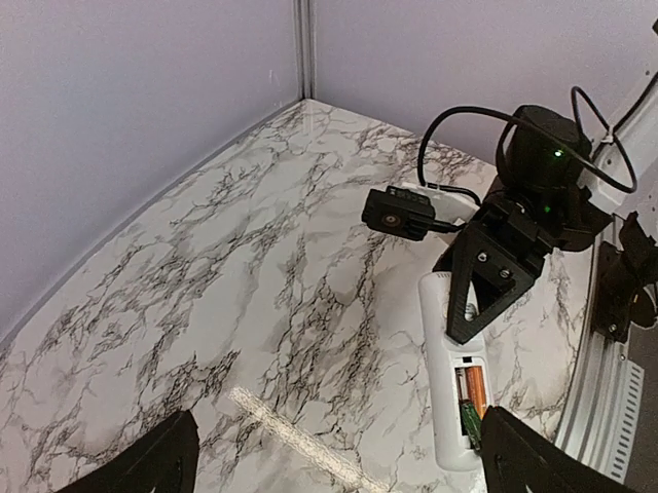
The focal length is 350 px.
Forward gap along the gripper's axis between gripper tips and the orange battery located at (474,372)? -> 3.8 inches.
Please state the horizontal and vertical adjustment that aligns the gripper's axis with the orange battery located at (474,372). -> Right: 3.6 inches and down: 2.7 inches.
